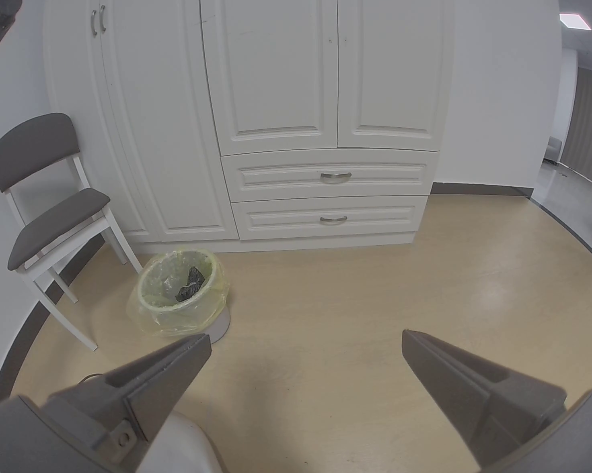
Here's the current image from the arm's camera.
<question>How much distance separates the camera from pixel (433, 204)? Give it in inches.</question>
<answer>about 48.0 in</answer>
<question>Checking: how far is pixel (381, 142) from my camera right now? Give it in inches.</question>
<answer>about 25.0 in</answer>
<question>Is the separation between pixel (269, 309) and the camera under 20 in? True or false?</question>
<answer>false</answer>
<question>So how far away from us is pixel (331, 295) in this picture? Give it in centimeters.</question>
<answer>about 72.6 cm</answer>
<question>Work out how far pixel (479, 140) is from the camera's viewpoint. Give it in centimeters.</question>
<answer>about 105.7 cm</answer>
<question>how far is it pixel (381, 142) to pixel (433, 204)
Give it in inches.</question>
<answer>about 34.0 in</answer>
